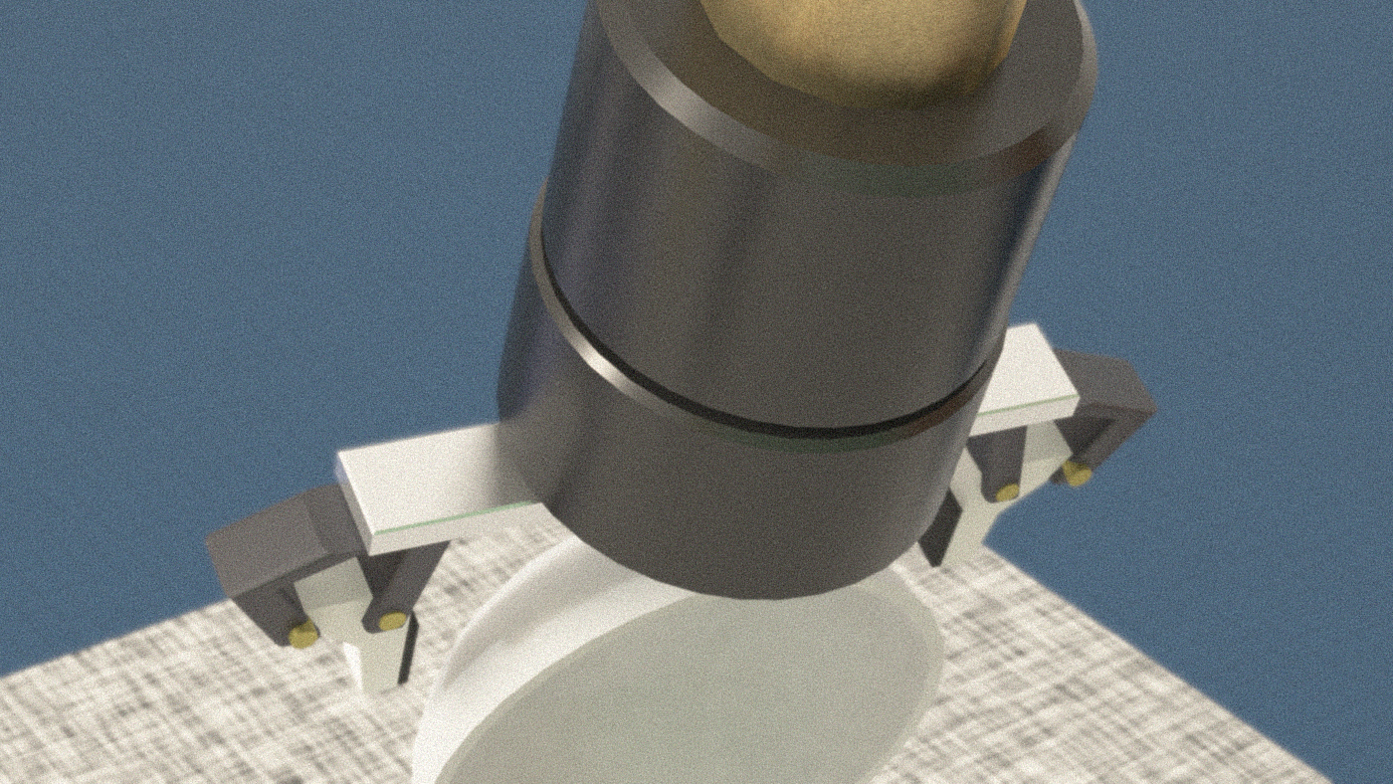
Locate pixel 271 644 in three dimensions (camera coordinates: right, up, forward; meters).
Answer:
(-0.114, -0.068, 0.806)

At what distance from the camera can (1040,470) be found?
1.761 ft

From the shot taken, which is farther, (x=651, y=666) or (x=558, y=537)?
(x=558, y=537)

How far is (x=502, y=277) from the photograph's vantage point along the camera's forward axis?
8.747ft

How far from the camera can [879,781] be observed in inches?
29.52

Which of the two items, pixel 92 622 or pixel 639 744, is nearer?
pixel 639 744

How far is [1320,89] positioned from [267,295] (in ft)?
3.62

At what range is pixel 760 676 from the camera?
577mm

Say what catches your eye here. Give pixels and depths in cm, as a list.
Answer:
- bowl [677, 682]: 57.8 cm

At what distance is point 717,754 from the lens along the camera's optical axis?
581 millimetres

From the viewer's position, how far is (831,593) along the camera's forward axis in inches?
22.01

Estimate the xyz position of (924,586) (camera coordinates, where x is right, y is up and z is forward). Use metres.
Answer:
(0.063, -0.054, 0.829)

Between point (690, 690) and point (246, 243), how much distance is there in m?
2.20

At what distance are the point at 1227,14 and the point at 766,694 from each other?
2.72 m

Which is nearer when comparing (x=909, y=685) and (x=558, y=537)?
(x=909, y=685)

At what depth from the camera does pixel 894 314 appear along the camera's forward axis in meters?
0.42

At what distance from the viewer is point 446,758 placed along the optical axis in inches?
19.93

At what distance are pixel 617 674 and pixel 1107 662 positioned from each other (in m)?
0.26
